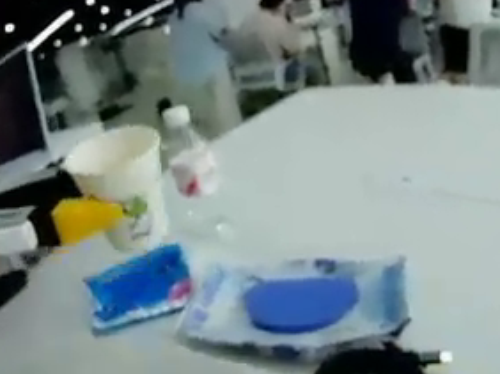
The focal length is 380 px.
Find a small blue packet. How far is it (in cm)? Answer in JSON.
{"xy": [139, 286], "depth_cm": 42.9}
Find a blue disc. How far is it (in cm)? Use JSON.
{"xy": [298, 303], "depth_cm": 33.5}
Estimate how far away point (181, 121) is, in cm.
45.0
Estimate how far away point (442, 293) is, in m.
0.30
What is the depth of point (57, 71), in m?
4.41
